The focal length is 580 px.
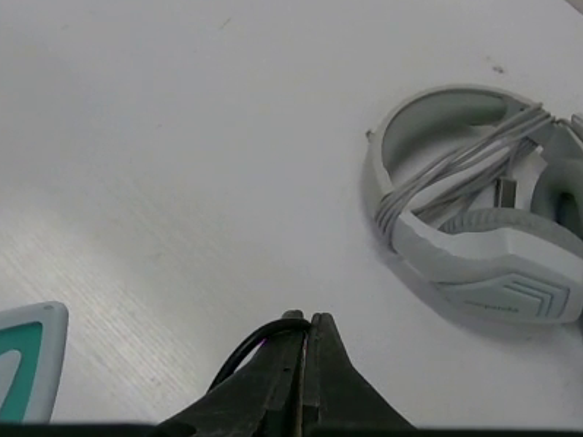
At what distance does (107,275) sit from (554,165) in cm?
35.5

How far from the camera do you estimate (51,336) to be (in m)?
0.14

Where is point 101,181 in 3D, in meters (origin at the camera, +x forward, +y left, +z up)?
(0.444, 0.143, 0.027)

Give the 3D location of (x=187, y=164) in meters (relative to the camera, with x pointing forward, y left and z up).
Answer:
(0.463, 0.081, 0.042)

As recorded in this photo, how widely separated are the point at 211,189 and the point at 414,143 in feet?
0.56

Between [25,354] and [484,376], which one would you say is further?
[484,376]

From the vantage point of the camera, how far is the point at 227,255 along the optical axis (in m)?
0.44

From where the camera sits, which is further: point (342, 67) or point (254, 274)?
point (342, 67)

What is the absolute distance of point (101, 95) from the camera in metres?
0.47

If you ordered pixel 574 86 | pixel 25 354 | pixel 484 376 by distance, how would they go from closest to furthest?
pixel 25 354 → pixel 484 376 → pixel 574 86

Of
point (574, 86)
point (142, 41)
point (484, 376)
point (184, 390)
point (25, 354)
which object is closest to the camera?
point (25, 354)

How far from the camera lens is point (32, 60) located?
1.570 ft

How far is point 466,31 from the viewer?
574 mm

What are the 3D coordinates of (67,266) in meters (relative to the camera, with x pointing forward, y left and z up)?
(0.414, 0.158, -0.035)

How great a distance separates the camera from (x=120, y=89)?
48.0cm

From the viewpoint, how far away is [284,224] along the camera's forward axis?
454 millimetres

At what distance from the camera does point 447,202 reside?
0.47 m

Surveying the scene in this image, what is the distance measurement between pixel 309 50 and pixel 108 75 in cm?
17.5

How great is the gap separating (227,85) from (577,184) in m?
0.29

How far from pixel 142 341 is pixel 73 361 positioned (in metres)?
0.05

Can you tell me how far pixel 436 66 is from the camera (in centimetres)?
54.8

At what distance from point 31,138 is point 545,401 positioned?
0.44m

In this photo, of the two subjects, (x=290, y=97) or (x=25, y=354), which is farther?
(x=290, y=97)
